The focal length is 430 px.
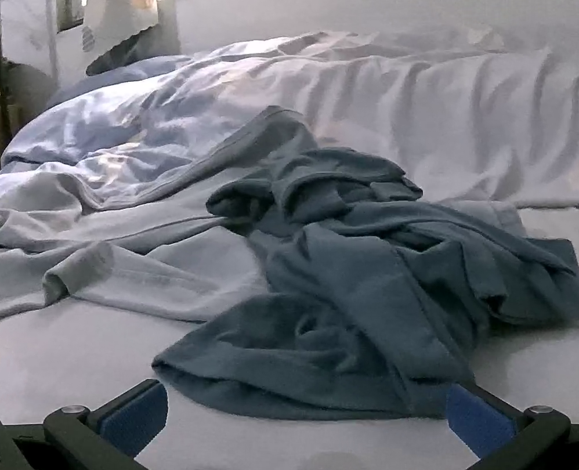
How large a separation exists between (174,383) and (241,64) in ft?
2.57

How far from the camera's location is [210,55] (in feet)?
3.71

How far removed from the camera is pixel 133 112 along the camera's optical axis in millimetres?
864

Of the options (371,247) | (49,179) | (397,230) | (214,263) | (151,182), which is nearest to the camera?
(371,247)

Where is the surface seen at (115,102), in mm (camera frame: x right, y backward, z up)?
(-398, -913, 310)

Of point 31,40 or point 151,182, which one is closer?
point 151,182

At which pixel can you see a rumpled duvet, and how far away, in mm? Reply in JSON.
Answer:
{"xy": [480, 119], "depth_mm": 642}

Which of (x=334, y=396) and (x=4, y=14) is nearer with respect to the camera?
(x=334, y=396)

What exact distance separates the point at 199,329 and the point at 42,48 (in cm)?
160.8

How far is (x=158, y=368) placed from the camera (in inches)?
9.05

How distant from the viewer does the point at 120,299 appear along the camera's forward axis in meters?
0.31

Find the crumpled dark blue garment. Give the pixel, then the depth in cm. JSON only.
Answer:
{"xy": [364, 305], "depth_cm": 21.0}

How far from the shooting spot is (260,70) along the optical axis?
82.7cm

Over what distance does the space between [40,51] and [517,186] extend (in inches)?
64.01

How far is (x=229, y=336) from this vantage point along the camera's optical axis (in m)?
0.23

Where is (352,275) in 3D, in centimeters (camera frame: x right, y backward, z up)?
(3.3, -22.5, -2.1)

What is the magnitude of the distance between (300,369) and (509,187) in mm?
438

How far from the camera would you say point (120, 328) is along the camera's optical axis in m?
0.28

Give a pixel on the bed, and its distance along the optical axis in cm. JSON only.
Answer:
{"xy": [306, 444], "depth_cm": 17.6}

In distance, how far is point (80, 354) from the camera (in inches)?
9.91
